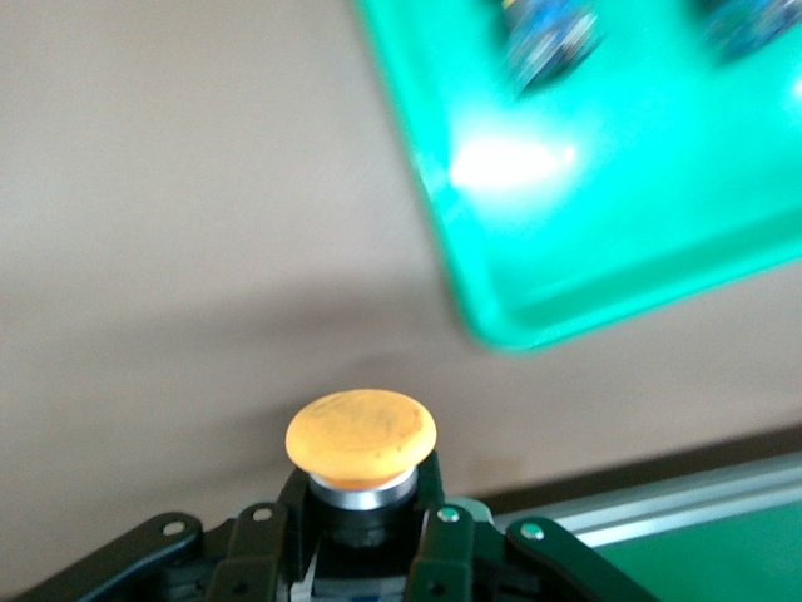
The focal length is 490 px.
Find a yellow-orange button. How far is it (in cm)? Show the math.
Pixel: (360, 438)
Edges: (286, 439), (435, 439)
Span in pixels = 435 − 286 = 149 px
True span ≈ 4.1 cm
Distance = focal length × true span / span in pixels = 490 × 4.1 / 149 = 13.5 cm
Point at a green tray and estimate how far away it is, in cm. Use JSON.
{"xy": [633, 184], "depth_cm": 25.3}
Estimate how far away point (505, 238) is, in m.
0.255
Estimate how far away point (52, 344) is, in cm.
25.9
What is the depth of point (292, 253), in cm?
25.4
